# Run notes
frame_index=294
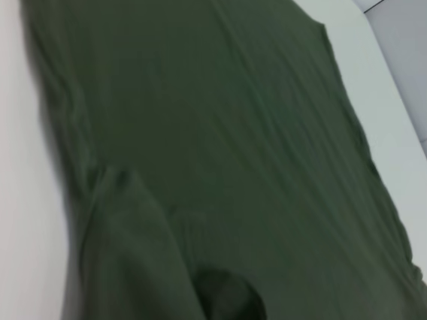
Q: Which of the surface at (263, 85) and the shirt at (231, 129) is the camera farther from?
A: the surface at (263, 85)
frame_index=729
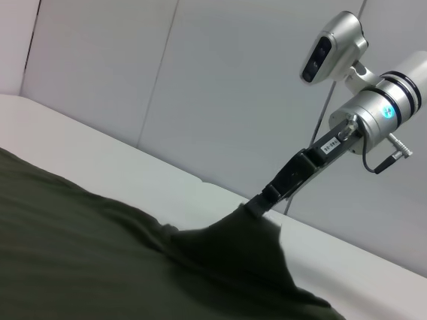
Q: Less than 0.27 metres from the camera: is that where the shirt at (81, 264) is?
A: no
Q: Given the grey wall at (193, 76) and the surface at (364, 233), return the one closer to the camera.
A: the surface at (364, 233)
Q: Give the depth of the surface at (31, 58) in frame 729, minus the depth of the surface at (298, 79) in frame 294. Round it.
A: 0.58 metres
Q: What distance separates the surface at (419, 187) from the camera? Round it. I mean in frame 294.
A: 0.79 metres
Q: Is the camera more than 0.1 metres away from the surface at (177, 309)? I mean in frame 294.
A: yes
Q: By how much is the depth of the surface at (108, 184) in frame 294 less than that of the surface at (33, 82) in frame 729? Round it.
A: 0.91 metres
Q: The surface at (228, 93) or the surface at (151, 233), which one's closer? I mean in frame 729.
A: the surface at (151, 233)
